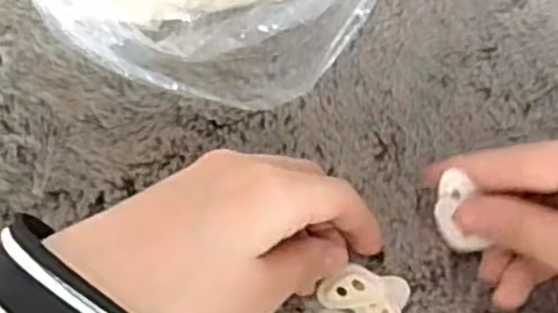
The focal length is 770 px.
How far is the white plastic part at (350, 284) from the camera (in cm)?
31.2
